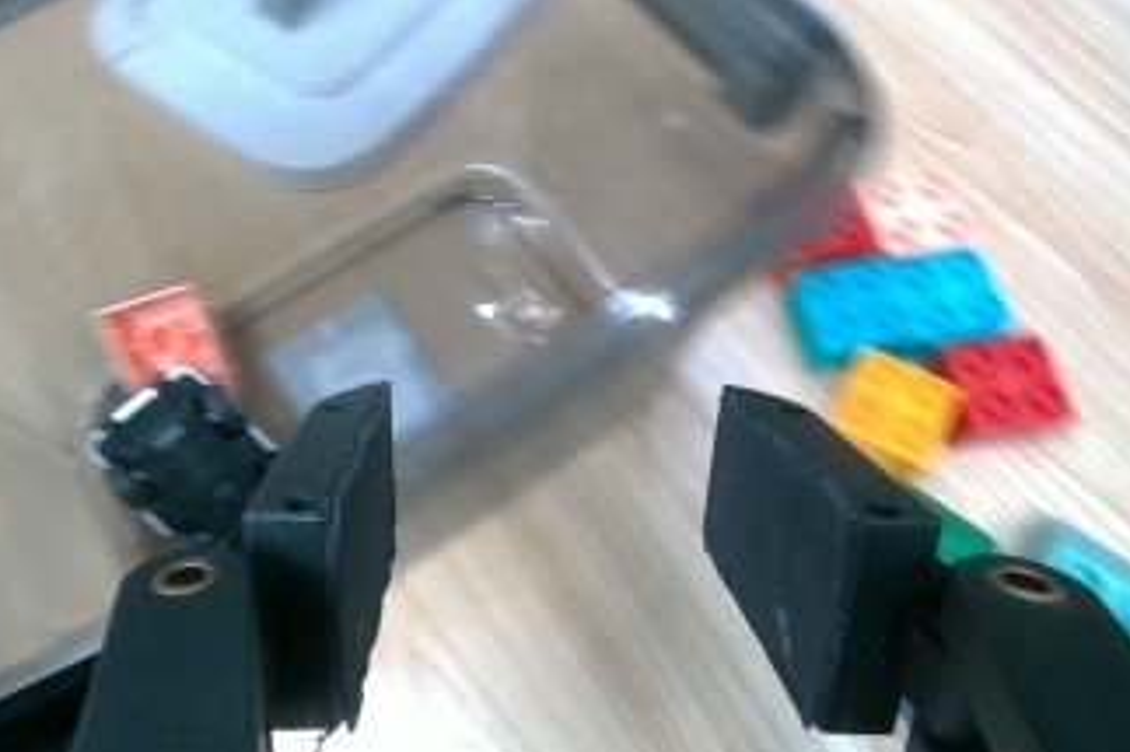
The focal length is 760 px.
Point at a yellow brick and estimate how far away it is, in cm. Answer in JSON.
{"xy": [893, 410], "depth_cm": 24.3}
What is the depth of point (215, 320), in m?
0.294
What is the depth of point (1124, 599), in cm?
20.7
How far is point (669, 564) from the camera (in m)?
0.249
